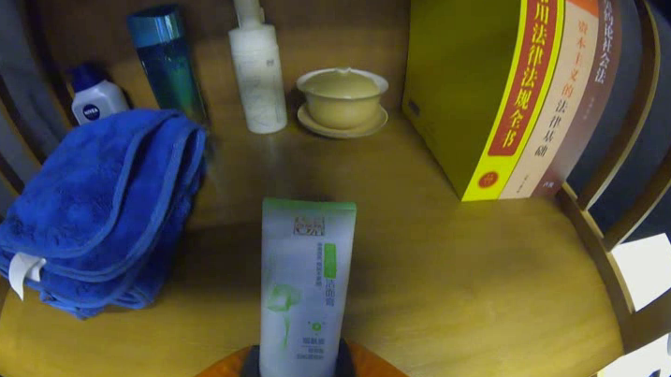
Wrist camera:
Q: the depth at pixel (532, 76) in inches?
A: 7.9
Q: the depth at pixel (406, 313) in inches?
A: 8.4
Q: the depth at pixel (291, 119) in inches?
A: 16.5
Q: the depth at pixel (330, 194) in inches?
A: 12.1
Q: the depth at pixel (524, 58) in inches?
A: 7.4
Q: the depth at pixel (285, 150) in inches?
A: 14.3
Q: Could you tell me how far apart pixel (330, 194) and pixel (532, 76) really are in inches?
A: 9.2
